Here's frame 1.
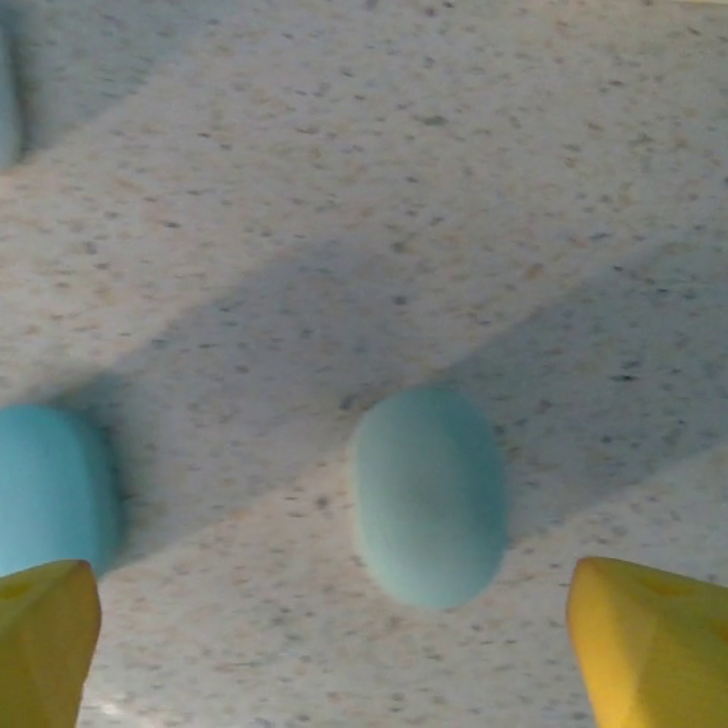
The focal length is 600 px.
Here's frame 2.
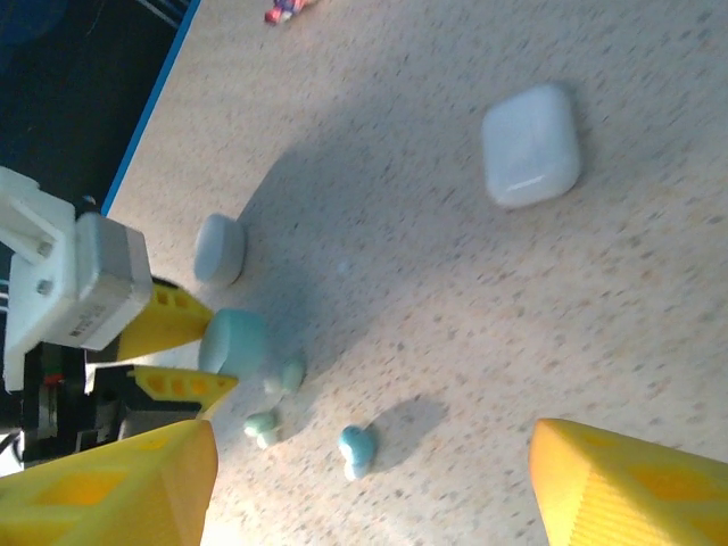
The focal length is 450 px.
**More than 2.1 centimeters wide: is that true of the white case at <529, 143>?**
Yes.

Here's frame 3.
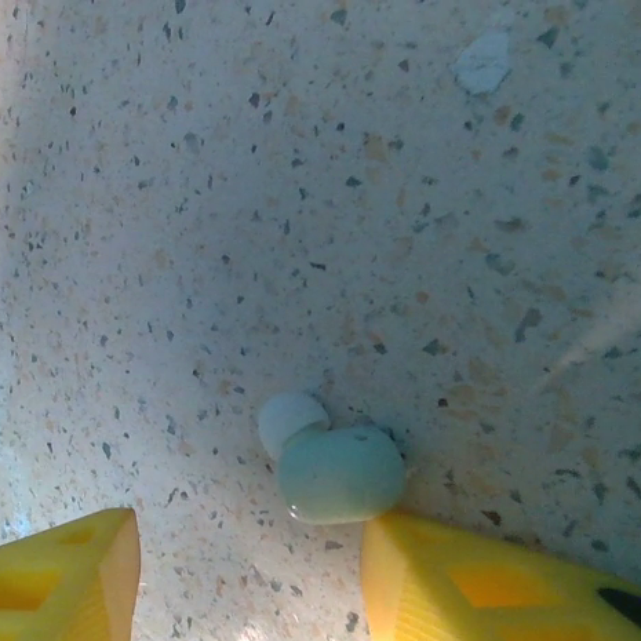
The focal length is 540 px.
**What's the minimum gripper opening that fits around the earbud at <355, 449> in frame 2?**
1.9 centimeters.

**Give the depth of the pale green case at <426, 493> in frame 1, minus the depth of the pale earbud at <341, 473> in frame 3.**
7.2 centimeters.

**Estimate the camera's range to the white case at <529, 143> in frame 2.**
20.7 centimeters.

